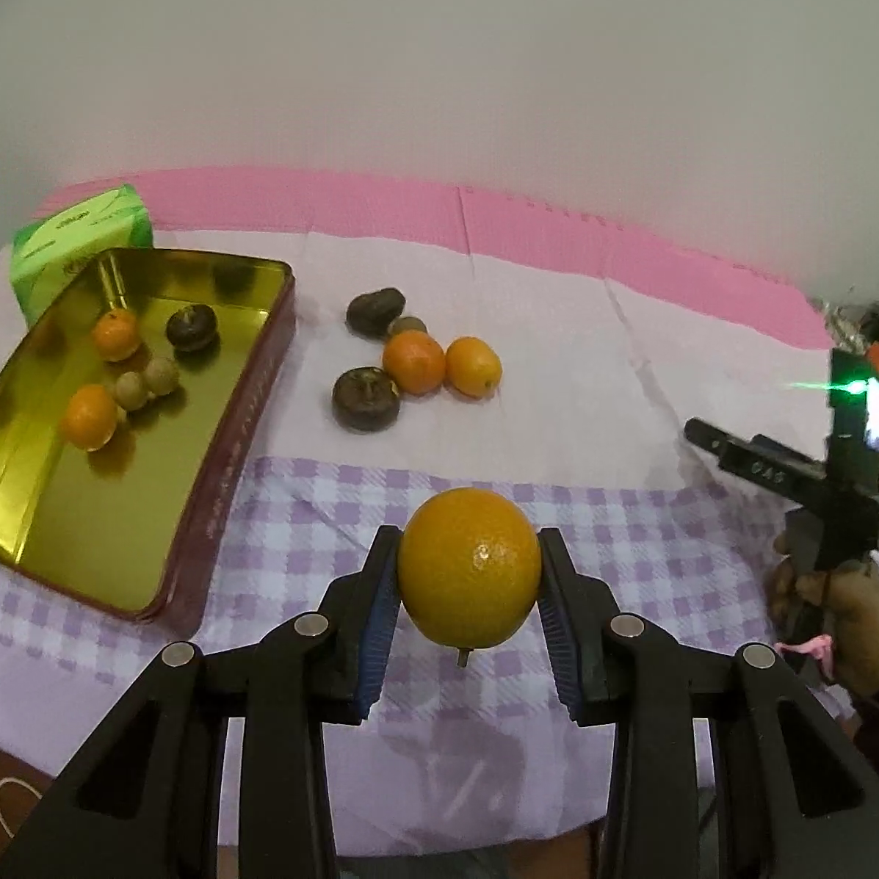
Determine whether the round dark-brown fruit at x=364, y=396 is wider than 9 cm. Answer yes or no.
no
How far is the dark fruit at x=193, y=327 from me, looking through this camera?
25.8 cm
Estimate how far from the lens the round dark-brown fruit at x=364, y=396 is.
26.0 cm
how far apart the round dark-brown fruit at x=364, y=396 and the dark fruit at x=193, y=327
13.2 cm
